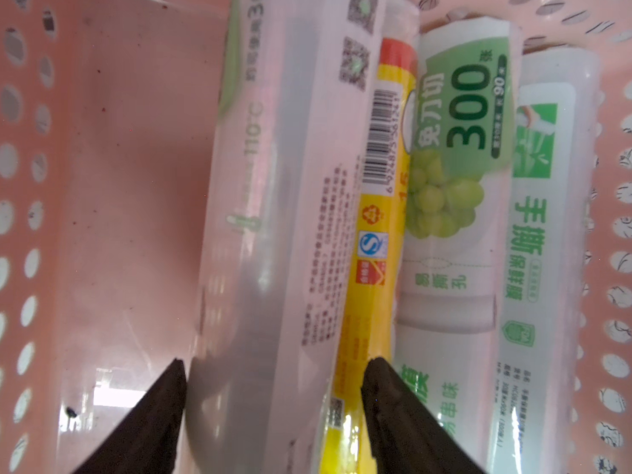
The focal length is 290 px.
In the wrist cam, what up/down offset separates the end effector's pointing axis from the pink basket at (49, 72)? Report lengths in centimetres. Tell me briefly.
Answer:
The pink basket is 8.5 cm up.
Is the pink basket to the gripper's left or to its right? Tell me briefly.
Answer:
I'm going with left.
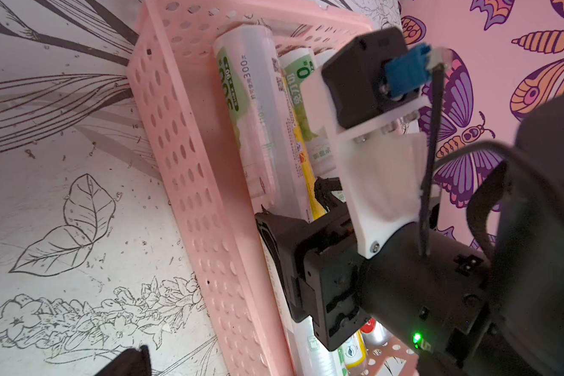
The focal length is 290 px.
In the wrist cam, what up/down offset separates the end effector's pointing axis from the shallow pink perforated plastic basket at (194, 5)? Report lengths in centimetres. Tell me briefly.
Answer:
The shallow pink perforated plastic basket is 11.0 cm up.
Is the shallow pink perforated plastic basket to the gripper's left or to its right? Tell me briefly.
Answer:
I'm going with left.
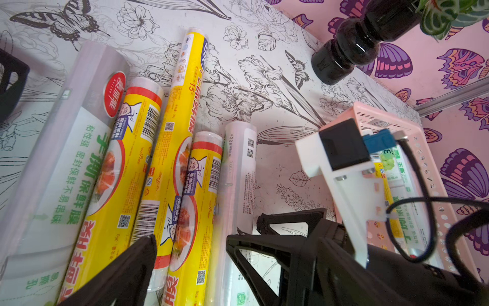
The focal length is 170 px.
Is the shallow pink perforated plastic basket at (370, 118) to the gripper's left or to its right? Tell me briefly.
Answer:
I'm going with right.
